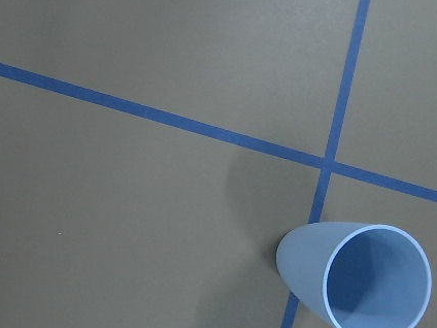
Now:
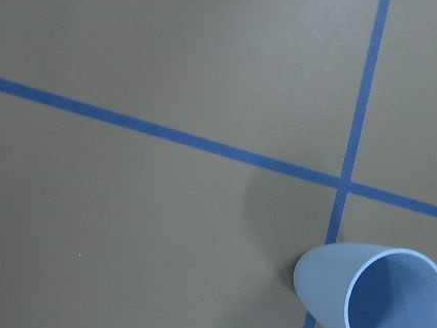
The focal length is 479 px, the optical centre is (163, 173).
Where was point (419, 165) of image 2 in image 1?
[403, 146]
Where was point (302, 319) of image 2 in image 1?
[285, 298]
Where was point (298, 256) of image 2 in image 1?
[281, 235]
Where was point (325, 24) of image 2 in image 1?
[309, 3]
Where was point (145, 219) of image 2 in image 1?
[128, 199]
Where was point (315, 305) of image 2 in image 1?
[297, 283]
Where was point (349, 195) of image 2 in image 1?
[333, 175]
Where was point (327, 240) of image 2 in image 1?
[310, 220]
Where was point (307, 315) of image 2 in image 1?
[290, 294]
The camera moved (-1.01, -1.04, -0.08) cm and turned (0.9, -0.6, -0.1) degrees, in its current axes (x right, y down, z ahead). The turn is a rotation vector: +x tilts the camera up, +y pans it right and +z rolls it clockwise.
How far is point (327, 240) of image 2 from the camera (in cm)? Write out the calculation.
In image 1: (310, 220)
Lens distortion: small
Corrected for the turn = (310, 220) rotated by (-0.9, 0.6, 0.1) degrees = (316, 228)
Parallax in y = 228 - 240 = -12 px
Pixels from centre = 228 - 173 = 55 px
Depth = (focal length * move down - pixels from centre * move ahead) / parallax = (479 * (-1.04) - 55 * (-0.08)) / (-12) = (-498.16 - (-4.4)) / (-12) = -493.76 / (-12) = 41.1 cm
